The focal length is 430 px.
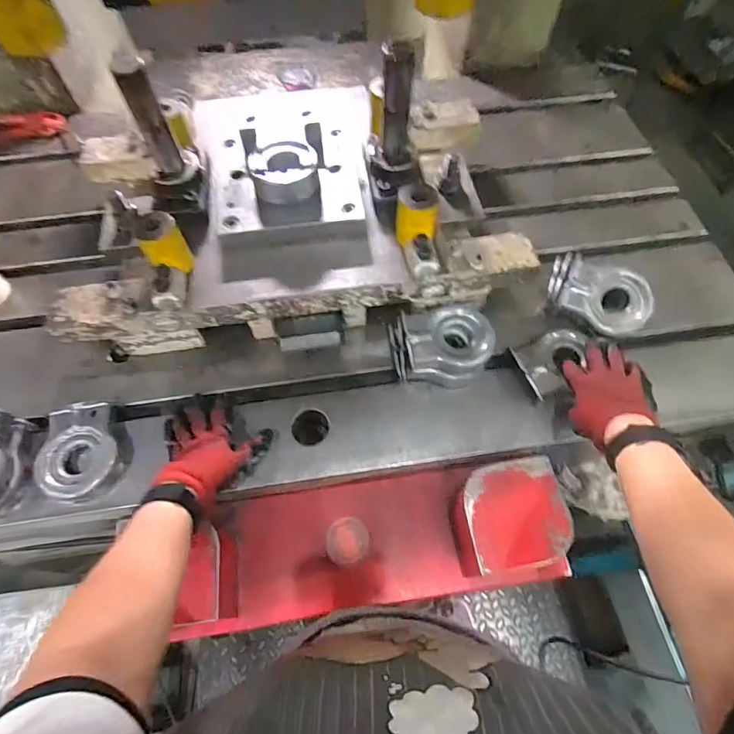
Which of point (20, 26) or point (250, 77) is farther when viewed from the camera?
point (250, 77)

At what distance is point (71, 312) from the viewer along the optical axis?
575 millimetres

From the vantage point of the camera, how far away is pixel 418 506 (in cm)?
59.9

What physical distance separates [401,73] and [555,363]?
0.420m

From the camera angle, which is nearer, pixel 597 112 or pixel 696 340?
pixel 696 340

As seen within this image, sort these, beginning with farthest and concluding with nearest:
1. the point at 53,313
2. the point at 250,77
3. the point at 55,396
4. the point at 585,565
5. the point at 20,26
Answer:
the point at 250,77, the point at 585,565, the point at 55,396, the point at 53,313, the point at 20,26

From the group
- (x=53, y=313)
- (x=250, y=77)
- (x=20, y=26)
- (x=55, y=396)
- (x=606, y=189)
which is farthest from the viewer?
(x=250, y=77)

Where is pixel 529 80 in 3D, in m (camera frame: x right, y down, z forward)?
(0.352, -0.622, 0.947)

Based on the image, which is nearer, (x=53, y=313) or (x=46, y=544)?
(x=53, y=313)

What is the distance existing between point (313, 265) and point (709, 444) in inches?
30.52

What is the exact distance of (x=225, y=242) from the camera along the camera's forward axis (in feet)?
1.857

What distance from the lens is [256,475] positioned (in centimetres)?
56.4

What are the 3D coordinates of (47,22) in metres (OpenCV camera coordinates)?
(-0.251, -0.270, 0.341)

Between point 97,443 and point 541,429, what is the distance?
584mm

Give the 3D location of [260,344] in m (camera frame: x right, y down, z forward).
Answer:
(-0.165, -0.034, 0.670)

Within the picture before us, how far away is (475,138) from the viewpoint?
764 mm

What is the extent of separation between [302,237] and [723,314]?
2.127 feet

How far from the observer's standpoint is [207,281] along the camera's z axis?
1.882 ft

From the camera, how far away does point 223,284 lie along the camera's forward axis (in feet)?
1.831

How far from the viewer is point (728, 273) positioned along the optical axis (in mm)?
687

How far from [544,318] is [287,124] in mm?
493

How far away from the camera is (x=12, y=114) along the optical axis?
88.4cm

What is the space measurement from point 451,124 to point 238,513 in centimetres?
71.1
